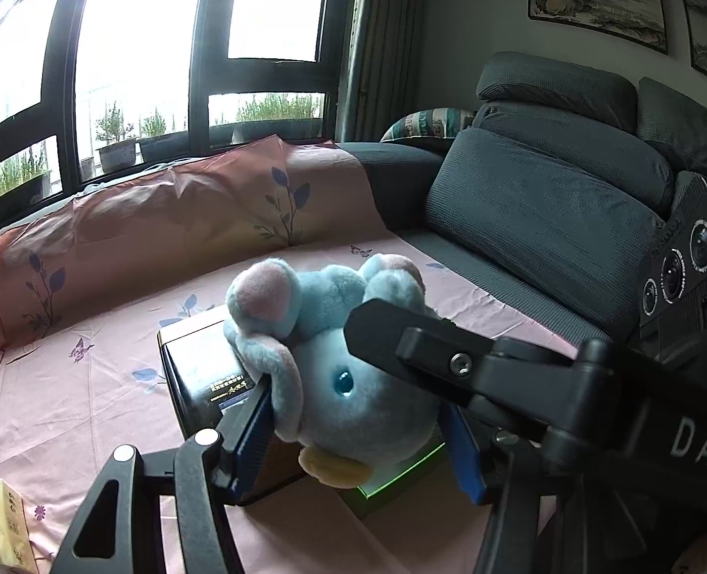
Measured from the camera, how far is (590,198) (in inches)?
21.60

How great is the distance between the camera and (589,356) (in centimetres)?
3.3

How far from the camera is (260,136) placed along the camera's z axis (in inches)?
49.76

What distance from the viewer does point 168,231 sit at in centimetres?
52.4

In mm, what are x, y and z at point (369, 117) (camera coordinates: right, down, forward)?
(66, -741, 1177)

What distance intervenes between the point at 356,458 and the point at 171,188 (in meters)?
0.635

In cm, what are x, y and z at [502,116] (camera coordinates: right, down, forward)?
(47.4, -55.9, 78.3)

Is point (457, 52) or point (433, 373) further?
point (457, 52)

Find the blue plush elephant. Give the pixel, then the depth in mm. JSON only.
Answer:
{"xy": [333, 367], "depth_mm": 109}

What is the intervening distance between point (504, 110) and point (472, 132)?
0.157 meters

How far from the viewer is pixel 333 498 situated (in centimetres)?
23.5

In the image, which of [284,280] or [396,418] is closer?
[396,418]

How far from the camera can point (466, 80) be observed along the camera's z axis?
1.008 meters

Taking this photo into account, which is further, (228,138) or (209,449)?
(228,138)

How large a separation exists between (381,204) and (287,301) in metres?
0.727

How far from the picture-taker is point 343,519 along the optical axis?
8.47 inches

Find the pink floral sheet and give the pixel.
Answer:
(89, 353)

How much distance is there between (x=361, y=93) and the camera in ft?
3.621

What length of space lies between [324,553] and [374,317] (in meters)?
0.243
